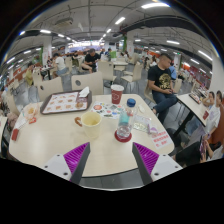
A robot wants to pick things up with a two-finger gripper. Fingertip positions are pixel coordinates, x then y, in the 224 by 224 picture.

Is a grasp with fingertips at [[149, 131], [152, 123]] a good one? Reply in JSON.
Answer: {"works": false, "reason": "finger_hits_object"}

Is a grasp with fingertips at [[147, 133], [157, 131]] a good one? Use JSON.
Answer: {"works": true}

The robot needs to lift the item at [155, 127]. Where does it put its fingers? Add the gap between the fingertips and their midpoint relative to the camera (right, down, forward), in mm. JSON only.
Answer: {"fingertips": [[146, 123], [150, 135]], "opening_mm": 90, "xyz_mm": [212, 104, 477]}

